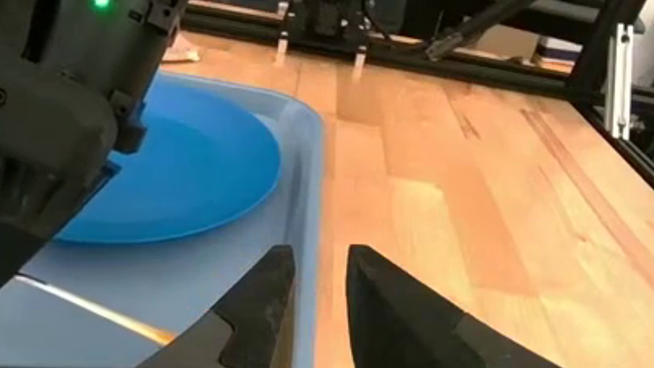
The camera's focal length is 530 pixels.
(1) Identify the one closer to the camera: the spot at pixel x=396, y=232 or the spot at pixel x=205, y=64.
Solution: The spot at pixel x=396, y=232 is in front.
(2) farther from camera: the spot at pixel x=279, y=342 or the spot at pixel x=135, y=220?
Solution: the spot at pixel x=135, y=220
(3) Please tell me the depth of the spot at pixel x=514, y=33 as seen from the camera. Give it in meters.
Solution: Roughly 1.054 meters.
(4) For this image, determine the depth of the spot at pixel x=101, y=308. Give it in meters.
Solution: The spot at pixel x=101, y=308 sits about 0.270 meters away.
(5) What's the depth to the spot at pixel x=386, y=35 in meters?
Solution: Depth: 0.788 meters.
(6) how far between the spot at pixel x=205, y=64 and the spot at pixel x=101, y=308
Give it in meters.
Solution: 0.417 meters or so.
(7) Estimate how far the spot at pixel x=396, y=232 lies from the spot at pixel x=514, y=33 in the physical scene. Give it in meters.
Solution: I'd say 0.786 meters.
